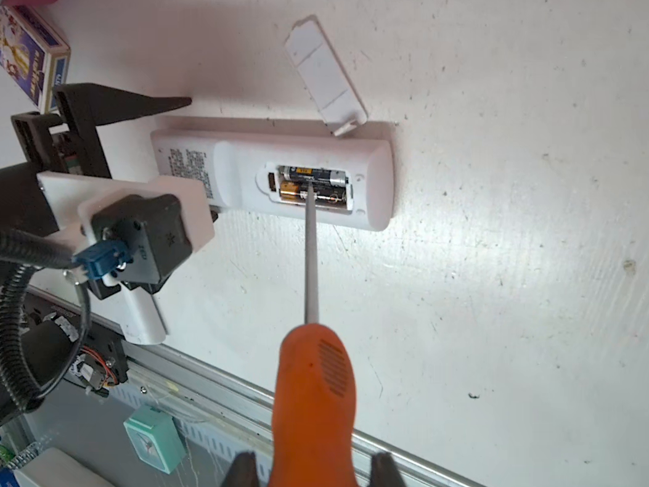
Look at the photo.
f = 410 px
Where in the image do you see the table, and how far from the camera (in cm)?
(641,287), 20.6cm
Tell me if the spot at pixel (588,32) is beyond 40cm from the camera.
no
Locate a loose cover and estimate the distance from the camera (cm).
(327,74), 23.4cm
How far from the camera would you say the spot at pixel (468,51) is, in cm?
19.8cm
